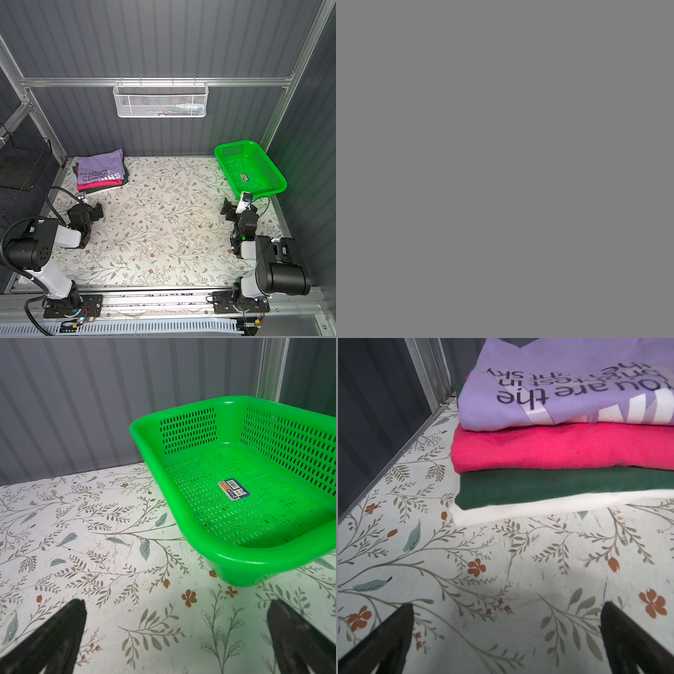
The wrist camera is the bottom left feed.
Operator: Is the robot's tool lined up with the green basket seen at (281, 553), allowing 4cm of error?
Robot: no
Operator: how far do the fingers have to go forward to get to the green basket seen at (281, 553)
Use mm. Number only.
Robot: 33
